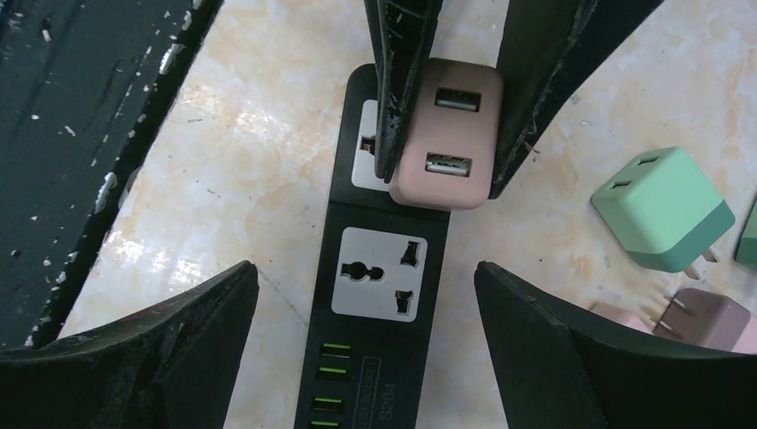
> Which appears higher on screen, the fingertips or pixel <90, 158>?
pixel <90, 158>
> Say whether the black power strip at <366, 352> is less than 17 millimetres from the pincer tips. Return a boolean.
false
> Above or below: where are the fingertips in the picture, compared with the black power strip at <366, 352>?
above
